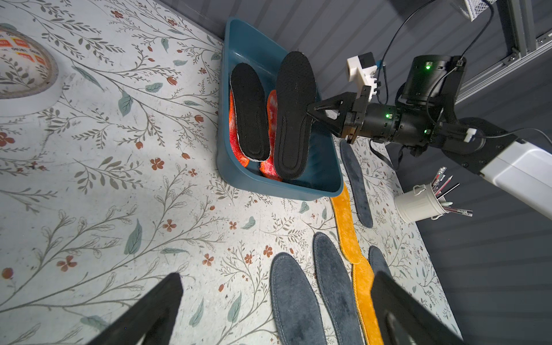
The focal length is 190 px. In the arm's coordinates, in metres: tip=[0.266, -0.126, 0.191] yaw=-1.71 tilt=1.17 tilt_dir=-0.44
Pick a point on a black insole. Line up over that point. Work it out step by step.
Black insole: at (251, 120)
Going straight down, the gripper lands at: (185, 300)
Error right in the image ~ 0.043 m
Error up in the image ~ 0.268 m
Image right, in the arm's axes = (cos(yaw), sin(yaw)) = (cos(-1.71), sin(-1.71)) = (-0.139, -0.990)
Image up, in the arm's axes = (-sin(yaw), cos(yaw)) = (0.990, -0.139)
Move = error right * image right + error up * image up = 0.043 * (-0.139, -0.990) + 0.268 * (0.990, -0.139) = (0.259, -0.080) m
Target = tip + move = (0.266, -0.126) + (0.259, -0.080) = (0.525, -0.206) m
Distance to move = sqrt(0.259**2 + (-0.080)**2) = 0.271 m
Lined up already (within 0.02 m)? 0.271 >= 0.02, so no
